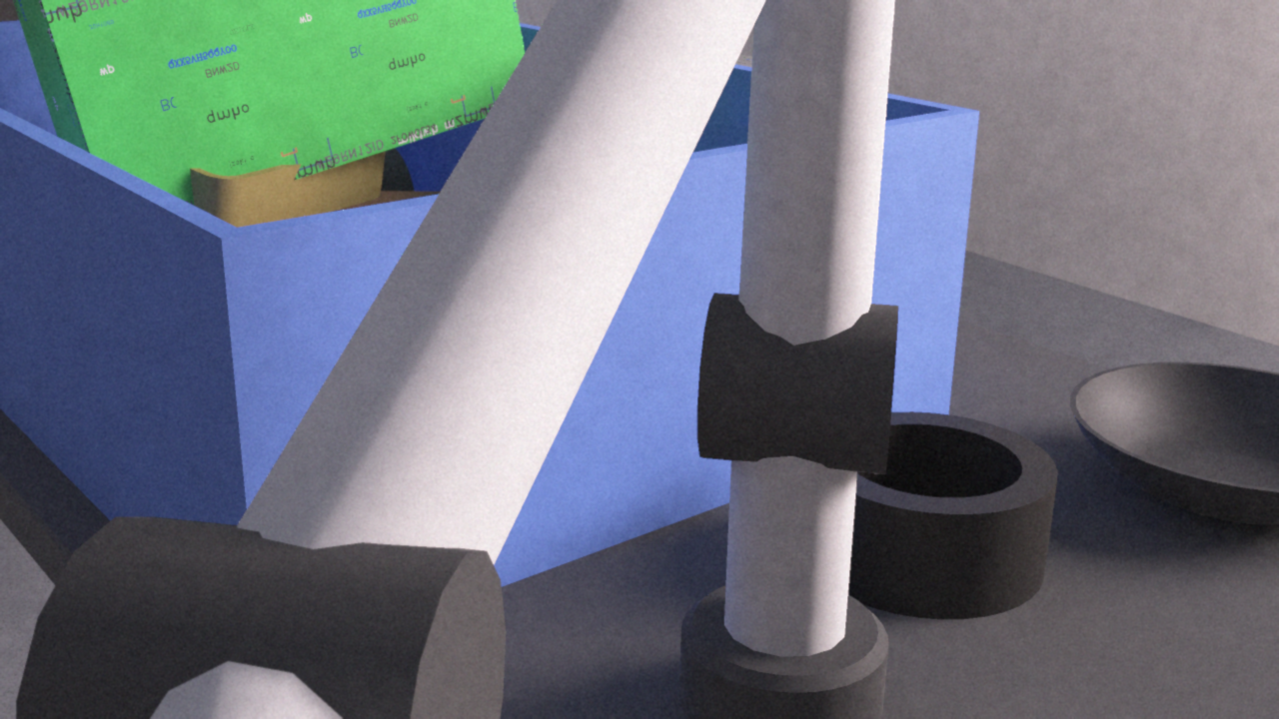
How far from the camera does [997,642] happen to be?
55.5 cm

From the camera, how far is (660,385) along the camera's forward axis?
61.6 cm

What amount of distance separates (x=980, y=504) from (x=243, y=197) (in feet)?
1.521

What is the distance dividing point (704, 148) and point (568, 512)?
328 mm

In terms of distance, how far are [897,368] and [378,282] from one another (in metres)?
0.314

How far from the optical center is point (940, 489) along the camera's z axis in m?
0.647

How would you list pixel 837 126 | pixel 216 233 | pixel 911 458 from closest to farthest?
pixel 837 126 → pixel 216 233 → pixel 911 458

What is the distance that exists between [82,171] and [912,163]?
0.377m

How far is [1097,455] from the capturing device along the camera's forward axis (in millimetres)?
725

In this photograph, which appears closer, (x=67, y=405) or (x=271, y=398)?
(x=271, y=398)

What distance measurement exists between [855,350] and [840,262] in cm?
2.8

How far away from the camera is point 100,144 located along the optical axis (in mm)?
762

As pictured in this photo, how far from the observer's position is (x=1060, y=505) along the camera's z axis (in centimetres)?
67.0

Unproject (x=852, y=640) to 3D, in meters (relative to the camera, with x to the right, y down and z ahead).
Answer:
(0.075, 0.098, 0.490)

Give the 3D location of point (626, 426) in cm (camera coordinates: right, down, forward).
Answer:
(-0.6, 2.9, 61.0)

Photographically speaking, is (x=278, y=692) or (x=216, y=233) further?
(x=216, y=233)

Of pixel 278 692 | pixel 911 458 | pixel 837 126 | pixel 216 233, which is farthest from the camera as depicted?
pixel 911 458

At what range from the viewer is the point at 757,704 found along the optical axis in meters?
0.471

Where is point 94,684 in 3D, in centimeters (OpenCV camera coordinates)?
(-8.1, 4.9, 20.9)

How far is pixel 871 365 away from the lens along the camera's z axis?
437 mm

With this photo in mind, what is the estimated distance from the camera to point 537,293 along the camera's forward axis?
260mm

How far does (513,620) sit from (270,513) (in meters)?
0.343

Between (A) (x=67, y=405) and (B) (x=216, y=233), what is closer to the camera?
(B) (x=216, y=233)
